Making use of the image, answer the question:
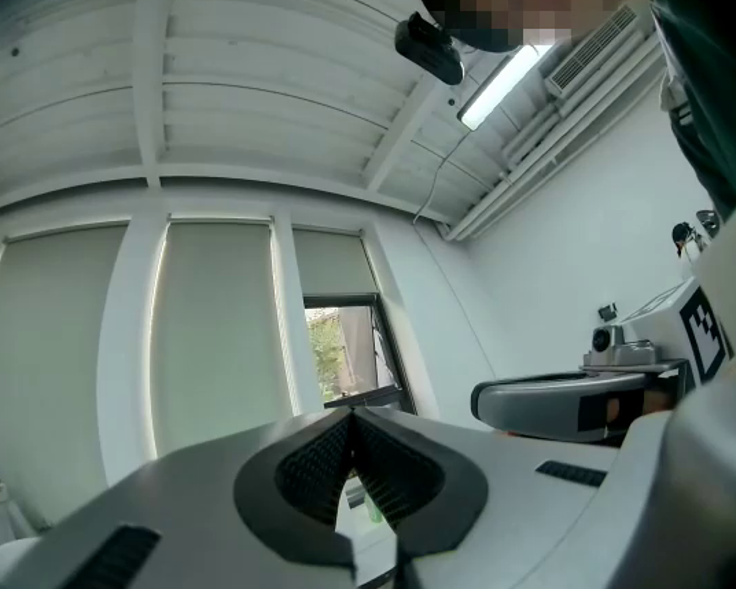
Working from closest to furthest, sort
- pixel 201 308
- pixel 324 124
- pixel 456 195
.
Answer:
pixel 201 308, pixel 324 124, pixel 456 195

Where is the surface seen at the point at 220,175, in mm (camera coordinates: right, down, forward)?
(-909, -778, 1035)

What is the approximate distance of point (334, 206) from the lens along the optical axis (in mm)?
1560

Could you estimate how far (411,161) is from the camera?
1598 millimetres

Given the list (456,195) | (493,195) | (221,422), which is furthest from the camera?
(456,195)

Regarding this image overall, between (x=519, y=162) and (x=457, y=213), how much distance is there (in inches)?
34.37

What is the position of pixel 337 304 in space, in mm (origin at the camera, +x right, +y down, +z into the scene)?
(-221, 68, 1470)

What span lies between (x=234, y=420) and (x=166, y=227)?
1267 mm

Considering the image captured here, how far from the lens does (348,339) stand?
61.94 inches

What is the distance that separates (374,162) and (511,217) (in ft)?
5.252

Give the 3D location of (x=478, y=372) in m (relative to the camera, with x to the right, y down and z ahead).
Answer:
(0.921, 0.630, 1.552)

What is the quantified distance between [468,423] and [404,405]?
1.615 ft

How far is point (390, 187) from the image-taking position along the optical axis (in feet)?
5.802

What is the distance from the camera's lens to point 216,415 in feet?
2.465

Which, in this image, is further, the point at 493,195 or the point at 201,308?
the point at 493,195

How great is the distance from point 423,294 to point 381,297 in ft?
1.092

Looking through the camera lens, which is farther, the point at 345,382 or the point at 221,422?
the point at 345,382

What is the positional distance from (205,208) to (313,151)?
0.840 m

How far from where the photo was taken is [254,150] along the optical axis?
1133mm

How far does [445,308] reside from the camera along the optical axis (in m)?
1.675

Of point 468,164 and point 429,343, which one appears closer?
point 429,343

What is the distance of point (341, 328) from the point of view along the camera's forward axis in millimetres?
1560

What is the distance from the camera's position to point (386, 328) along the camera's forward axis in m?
1.576
